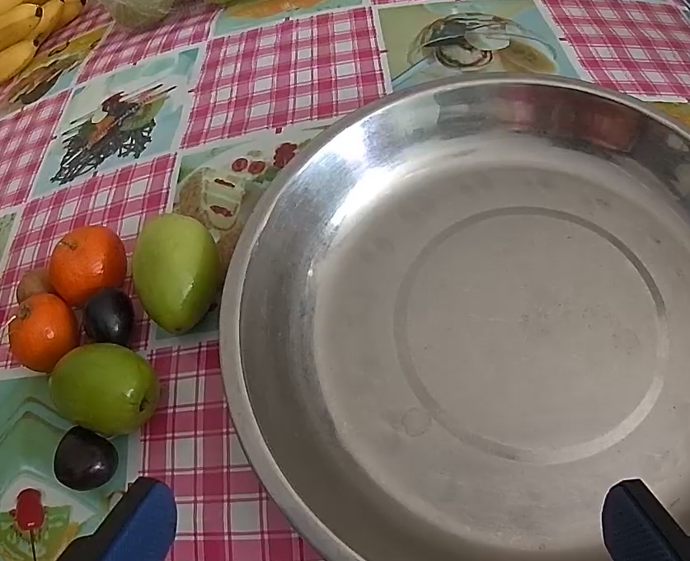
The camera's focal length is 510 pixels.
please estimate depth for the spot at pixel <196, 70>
Maybe 32.5 centimeters.
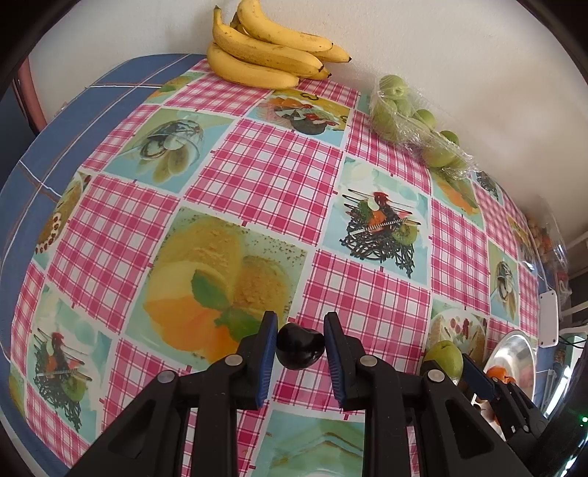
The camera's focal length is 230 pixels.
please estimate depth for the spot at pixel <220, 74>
Maybe 23.6 centimeters.
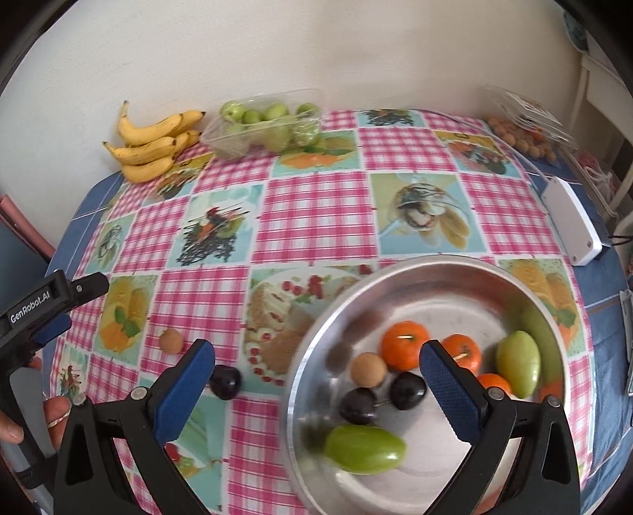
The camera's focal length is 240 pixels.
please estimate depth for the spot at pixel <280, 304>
Maybe 21.0 centimeters.
